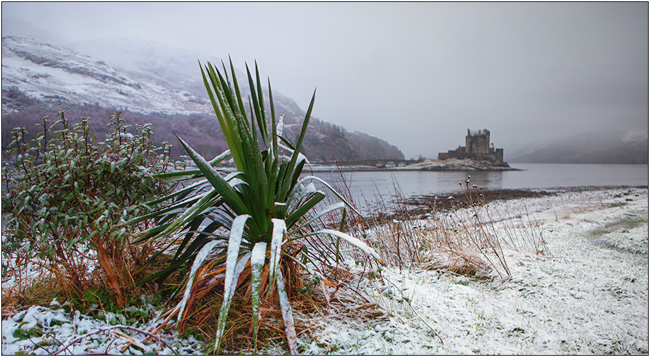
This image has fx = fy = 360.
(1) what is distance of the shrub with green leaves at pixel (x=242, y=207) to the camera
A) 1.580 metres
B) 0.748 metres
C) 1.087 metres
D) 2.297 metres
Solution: A) 1.580 metres
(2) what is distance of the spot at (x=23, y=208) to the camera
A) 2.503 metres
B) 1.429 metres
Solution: B) 1.429 metres
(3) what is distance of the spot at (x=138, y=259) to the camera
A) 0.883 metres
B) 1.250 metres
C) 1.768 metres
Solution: C) 1.768 metres
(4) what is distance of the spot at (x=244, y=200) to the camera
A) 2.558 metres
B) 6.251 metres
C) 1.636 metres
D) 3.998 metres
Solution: C) 1.636 metres
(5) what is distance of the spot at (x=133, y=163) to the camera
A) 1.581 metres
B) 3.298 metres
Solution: A) 1.581 metres
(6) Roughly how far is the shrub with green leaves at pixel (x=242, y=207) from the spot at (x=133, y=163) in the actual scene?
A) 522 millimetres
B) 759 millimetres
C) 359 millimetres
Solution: A) 522 millimetres
